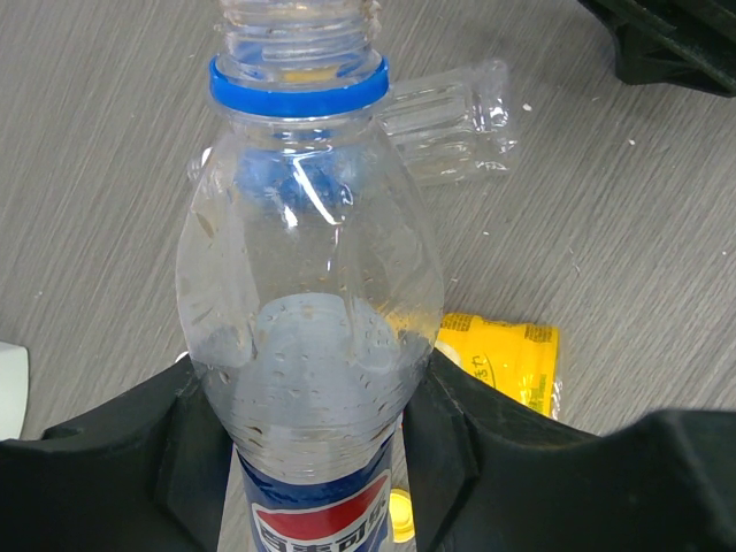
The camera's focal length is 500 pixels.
the bottle @ (445,115)_width: 64 mm.
the bottle @ (445,115) depth: 265 mm.
larger camera distance the blue label or the blue cap: The blue label.
dist the blue label @ (327,516) to the blue cap @ (290,104): 88 mm.
